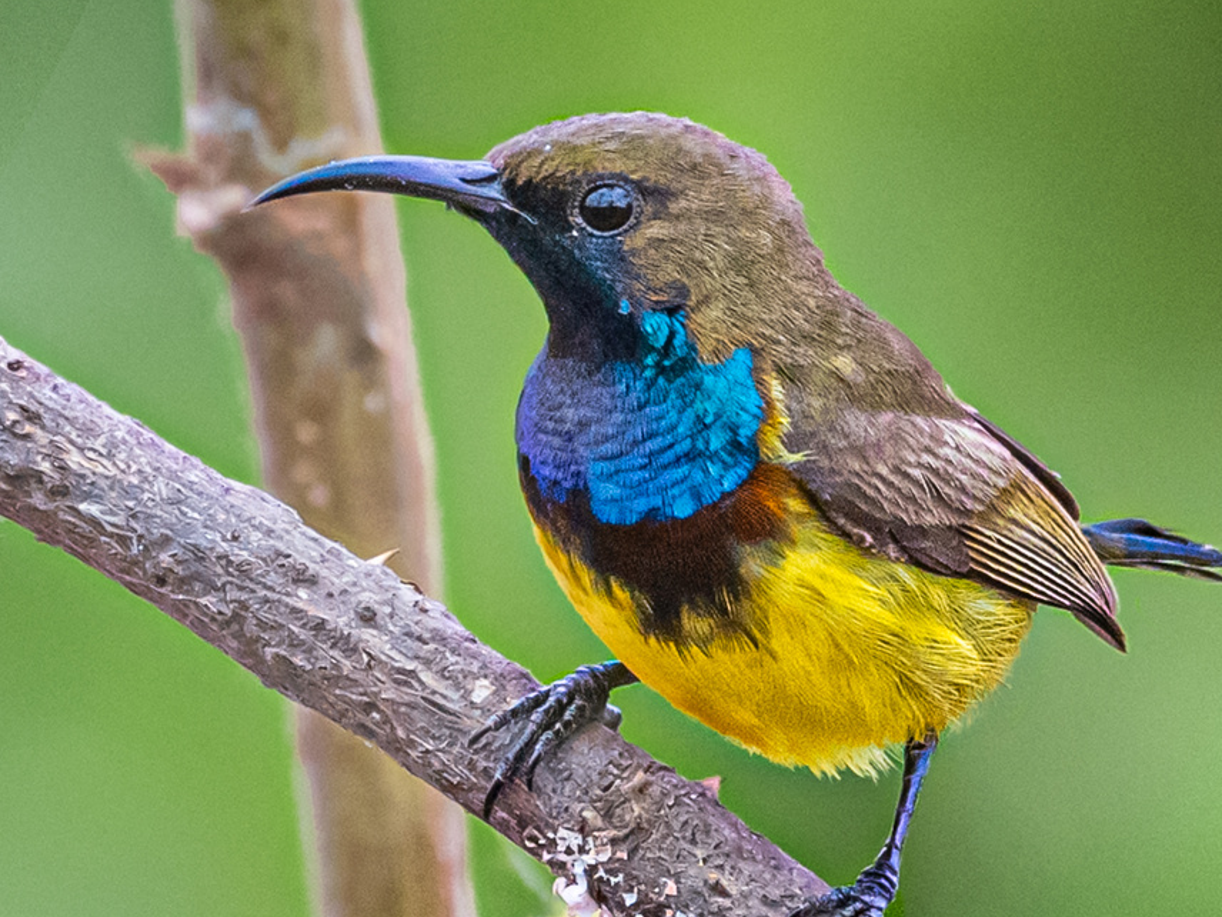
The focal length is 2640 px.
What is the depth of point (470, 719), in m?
0.214
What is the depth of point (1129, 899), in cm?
29.1
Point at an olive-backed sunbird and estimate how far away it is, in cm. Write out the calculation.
Location: (755, 473)
Edges: (498, 147), (957, 716)
Size in pixels = √((957 − 498)² + (716 − 147)²) = 731 px
Physical size ≈ 6.2 cm
Distance from the camera = focal length × physical size / size in pixels = 2640 × 6.2 / 731 = 22.4 cm
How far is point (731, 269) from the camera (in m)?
0.224
